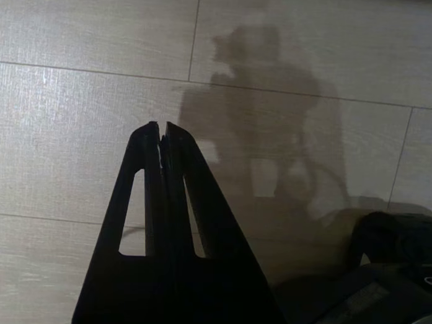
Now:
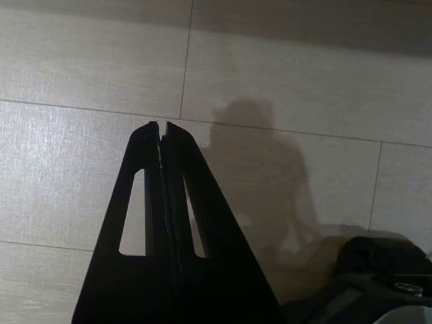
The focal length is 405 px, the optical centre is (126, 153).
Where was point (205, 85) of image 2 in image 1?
[218, 43]
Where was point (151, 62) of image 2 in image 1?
[157, 16]
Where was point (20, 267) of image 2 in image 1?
[17, 240]
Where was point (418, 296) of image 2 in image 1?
out of view
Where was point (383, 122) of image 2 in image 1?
[416, 85]
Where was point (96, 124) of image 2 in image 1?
[95, 87]
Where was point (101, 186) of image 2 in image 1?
[101, 155]
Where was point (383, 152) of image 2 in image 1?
[413, 119]
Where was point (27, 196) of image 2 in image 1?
[21, 166]
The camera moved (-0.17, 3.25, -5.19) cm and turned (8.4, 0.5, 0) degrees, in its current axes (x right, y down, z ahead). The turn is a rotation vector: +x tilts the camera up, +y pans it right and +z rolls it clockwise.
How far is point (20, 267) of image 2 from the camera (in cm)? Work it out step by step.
Same point in image 1: (17, 240)
Lens distortion: small
With the camera's turn undone = (17, 240) rotated by (-8.4, -0.5, 0) degrees = (8, 305)
Parallax in y = 305 - 267 = 38 px
Pixels from centre = 305 - 153 = 152 px
Depth = (focal length * move down - pixels from centre * move ahead) / parallax = (405 * 3.25 - 152 * (-5.19)) / 38 = (1316.25 - (-788.88)) / 38 = 2105.13 / 38 = 55.4 cm
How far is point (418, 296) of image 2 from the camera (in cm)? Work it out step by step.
Same point in image 1: out of view, so can't triangulate
Depth: about 33.7 cm
